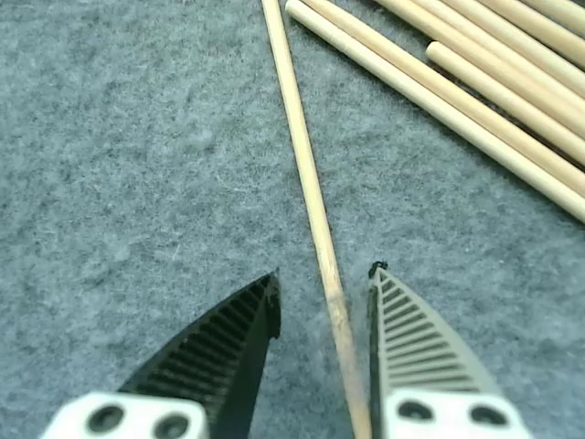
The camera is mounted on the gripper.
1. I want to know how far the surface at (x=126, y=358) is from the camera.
14.1cm
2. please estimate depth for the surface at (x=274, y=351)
13.5cm
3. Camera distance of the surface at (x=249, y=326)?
10.4cm
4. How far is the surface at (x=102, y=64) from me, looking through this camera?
15.4cm
